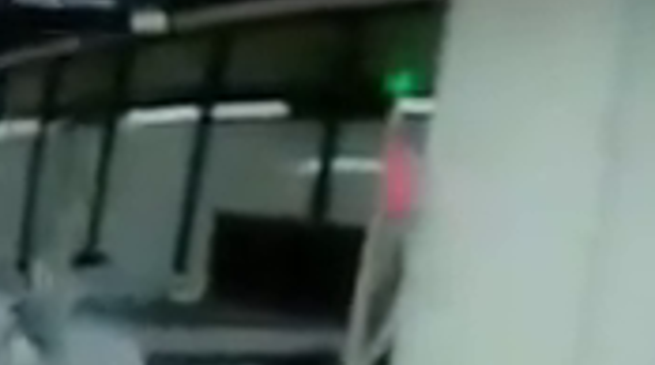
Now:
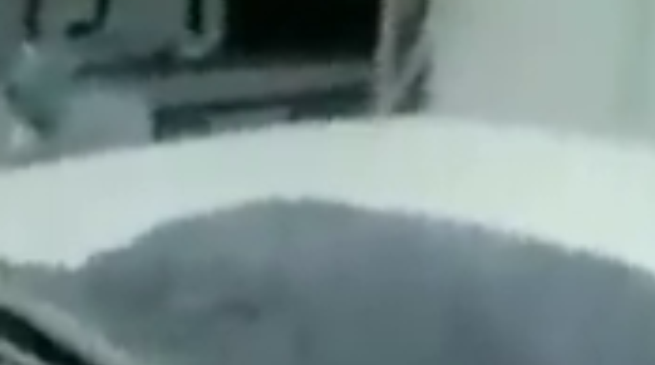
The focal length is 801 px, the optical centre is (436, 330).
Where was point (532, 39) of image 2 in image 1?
[490, 322]
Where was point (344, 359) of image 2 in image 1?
out of view
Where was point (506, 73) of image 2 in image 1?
[467, 360]
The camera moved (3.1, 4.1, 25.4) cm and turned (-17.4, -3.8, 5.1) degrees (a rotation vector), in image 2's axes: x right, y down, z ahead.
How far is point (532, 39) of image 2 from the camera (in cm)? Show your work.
Match in image 1: (490, 322)
Lens distortion: too large to triangulate
Estimated depth ≈ 257.9 cm
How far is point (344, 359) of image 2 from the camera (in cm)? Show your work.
Match in image 1: out of view, so can't triangulate
Estimated depth ≈ 16.3 cm
